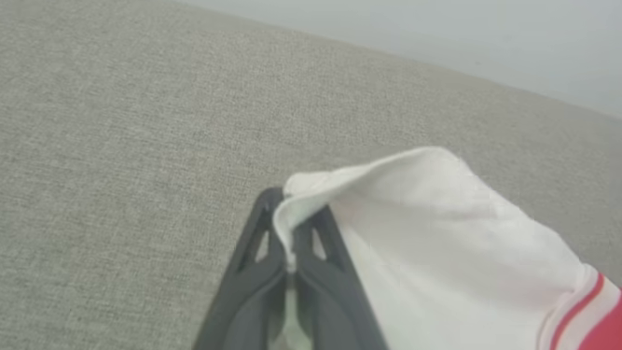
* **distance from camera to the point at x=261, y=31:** 38.2 cm.
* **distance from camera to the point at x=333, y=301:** 7.5 cm.
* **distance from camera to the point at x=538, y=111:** 38.3 cm.
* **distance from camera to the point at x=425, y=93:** 35.6 cm.
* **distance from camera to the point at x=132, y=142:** 23.1 cm.
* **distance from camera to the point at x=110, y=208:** 19.9 cm.
